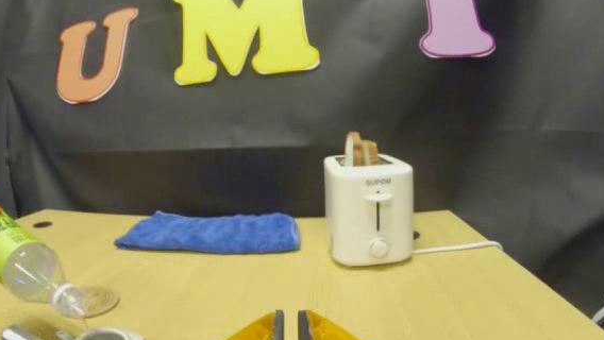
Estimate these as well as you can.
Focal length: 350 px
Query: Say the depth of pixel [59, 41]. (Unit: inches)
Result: 33.4
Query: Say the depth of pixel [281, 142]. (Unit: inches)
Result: 28.5
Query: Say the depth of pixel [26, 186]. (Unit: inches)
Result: 35.0
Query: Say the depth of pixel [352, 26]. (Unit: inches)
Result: 25.7
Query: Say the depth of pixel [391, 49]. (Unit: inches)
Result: 24.7
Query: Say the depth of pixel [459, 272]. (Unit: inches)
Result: 16.9
